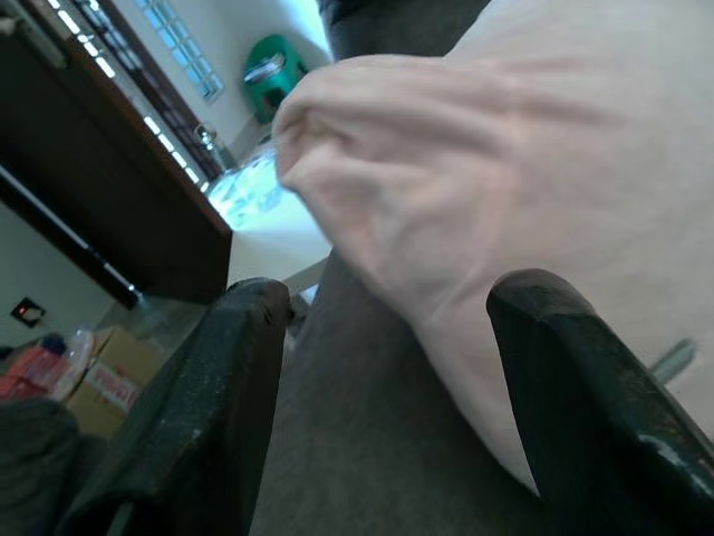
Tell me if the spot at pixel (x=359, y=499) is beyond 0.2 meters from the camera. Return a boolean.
True

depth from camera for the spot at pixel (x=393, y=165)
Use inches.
The camera is 8.3 inches from the spot at pixel (x=393, y=165).

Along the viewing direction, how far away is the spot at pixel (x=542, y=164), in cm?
Maybe 19.7 centimeters.

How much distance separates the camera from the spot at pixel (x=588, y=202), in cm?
Approximately 19.5 centimeters.

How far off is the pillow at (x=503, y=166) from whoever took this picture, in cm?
Depth: 19.9 centimeters.

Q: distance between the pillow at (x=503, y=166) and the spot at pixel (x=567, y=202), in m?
0.032 meters or so.

